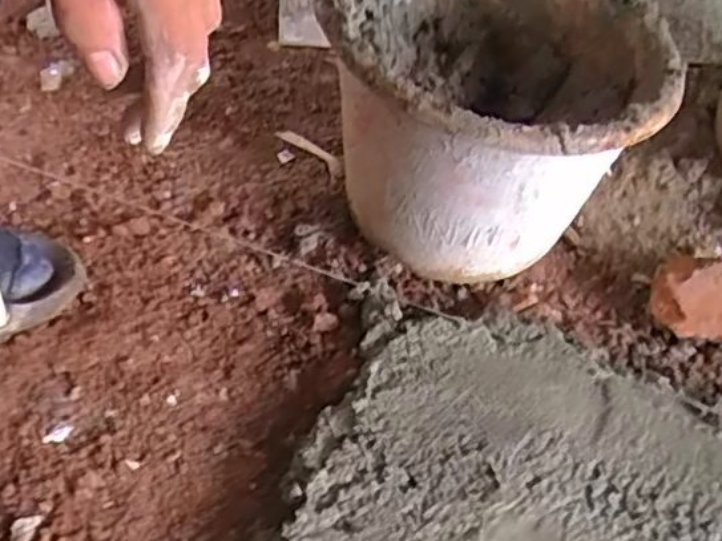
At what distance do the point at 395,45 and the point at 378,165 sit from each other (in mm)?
140

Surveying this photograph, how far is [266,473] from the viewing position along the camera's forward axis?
20.78 inches

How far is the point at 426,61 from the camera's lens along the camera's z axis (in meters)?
0.651

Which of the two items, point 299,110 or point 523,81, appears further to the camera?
point 299,110

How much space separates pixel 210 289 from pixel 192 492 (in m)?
0.169

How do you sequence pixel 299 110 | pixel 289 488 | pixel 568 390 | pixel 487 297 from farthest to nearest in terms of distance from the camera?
pixel 299 110
pixel 487 297
pixel 568 390
pixel 289 488

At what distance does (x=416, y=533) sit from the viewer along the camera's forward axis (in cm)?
47.5

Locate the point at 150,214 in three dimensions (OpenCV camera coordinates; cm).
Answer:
(-18.5, -4.9, 66.0)

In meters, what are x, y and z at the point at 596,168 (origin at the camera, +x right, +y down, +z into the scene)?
(0.168, -0.073, 0.544)

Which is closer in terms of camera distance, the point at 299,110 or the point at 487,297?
the point at 487,297

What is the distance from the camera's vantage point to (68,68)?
2.517 feet

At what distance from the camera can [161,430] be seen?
1.749ft

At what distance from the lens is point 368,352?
1.853 ft

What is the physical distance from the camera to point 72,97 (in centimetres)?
75.8

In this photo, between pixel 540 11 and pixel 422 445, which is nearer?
pixel 422 445

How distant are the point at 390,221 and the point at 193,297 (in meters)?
0.170

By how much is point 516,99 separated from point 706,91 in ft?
0.871

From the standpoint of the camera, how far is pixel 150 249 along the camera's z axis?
630 millimetres

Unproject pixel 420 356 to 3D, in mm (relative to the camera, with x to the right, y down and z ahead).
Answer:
(44, 64, 558)

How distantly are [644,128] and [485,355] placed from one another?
19.5 cm

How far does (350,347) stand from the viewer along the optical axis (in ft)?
1.883

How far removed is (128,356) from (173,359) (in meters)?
0.034

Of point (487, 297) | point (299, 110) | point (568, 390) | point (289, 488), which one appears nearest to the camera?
point (289, 488)
